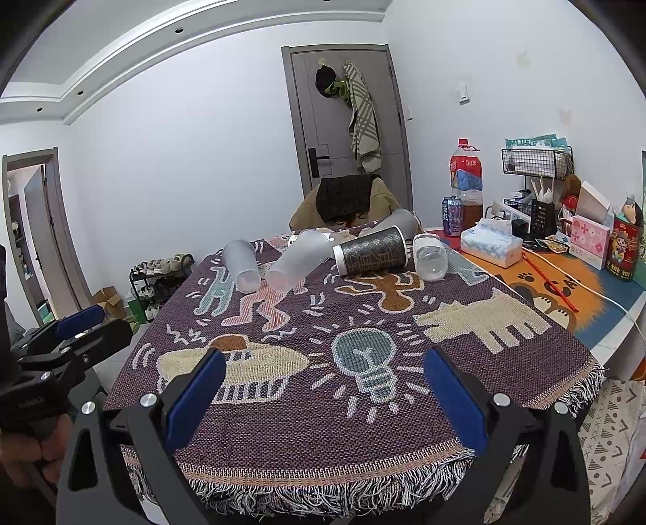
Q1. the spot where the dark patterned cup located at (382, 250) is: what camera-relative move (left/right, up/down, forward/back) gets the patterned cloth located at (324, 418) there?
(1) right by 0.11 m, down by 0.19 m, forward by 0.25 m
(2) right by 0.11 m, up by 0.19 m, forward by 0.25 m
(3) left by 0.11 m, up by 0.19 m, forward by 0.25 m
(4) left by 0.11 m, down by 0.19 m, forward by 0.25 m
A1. 2

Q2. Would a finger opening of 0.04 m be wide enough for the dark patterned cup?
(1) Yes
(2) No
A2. 2

